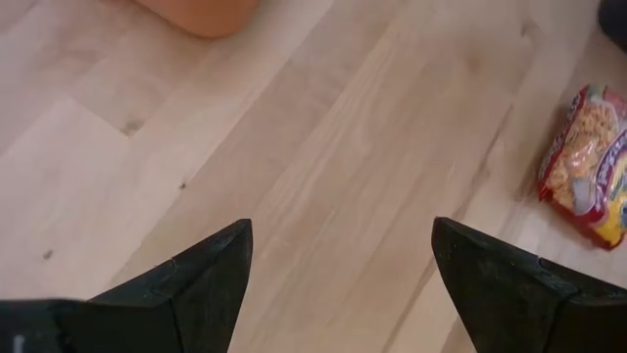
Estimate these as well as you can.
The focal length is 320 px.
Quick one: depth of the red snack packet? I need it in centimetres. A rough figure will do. I'd estimate 28 centimeters.
